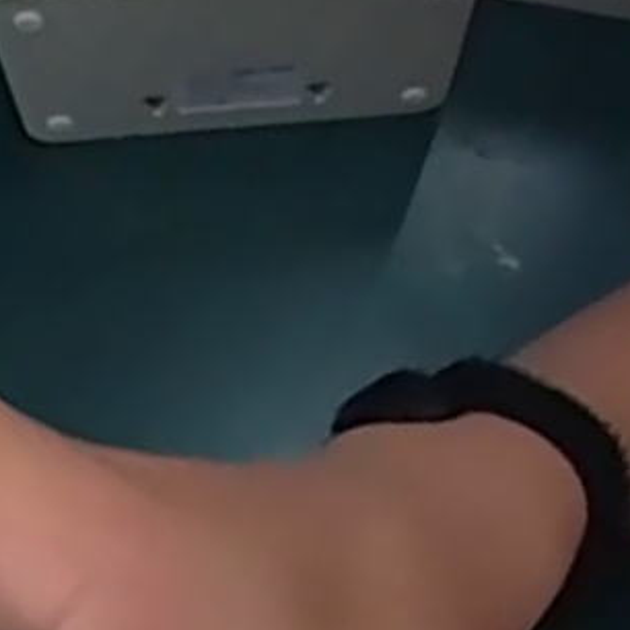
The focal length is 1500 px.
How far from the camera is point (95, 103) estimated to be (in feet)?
1.538

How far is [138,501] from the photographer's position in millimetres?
184

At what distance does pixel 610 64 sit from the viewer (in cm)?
50.6

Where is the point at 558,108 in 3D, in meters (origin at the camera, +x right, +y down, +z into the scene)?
(0.083, -0.070, 0.507)

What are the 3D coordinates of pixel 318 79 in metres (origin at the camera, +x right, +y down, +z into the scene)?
(0.001, -0.074, 0.466)

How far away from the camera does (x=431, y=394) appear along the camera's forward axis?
278 millimetres

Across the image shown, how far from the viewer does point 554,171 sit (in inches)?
20.24

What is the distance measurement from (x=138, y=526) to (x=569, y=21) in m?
0.364

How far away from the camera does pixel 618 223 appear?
525mm

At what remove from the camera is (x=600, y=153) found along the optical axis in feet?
1.683

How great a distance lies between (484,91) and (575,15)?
4.1 centimetres

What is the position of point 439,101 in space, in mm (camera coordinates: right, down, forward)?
(41, -70, 493)

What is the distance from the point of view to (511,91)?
505mm

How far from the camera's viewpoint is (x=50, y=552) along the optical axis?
0.566ft
